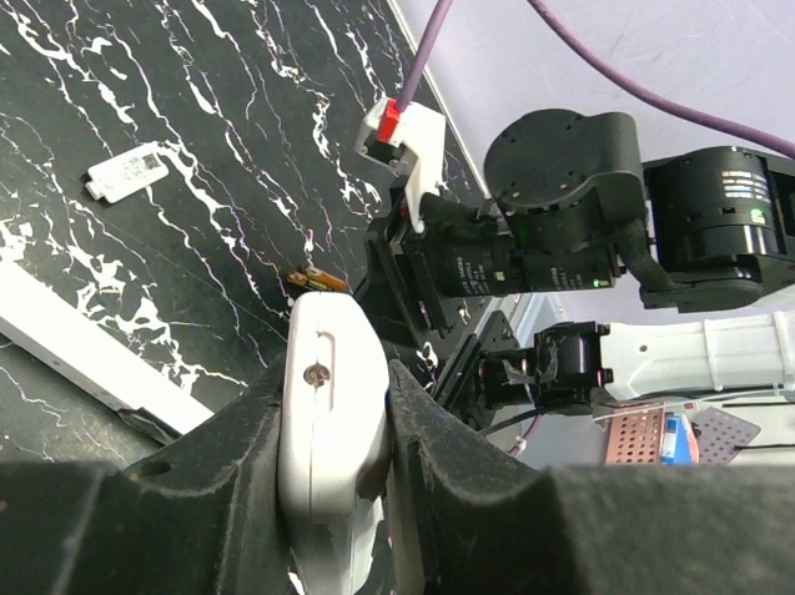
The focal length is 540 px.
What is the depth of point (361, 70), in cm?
56.7
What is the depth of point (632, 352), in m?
0.493
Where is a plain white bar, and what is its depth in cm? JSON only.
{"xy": [10, 301], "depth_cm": 25.8}
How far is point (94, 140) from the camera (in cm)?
33.5
